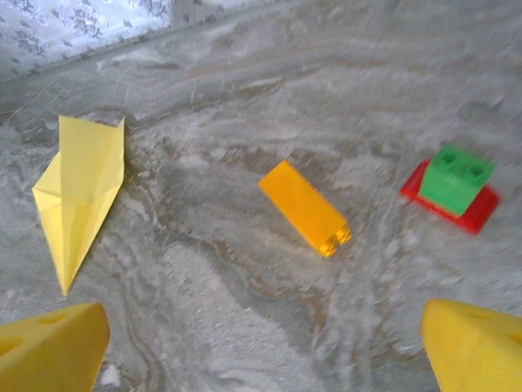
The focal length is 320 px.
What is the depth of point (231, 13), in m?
0.421
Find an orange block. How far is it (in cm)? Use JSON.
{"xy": [306, 207], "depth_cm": 25.2}
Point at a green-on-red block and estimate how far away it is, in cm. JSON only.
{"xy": [453, 188], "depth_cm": 20.0}
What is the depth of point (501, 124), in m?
0.257
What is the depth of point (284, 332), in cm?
25.4
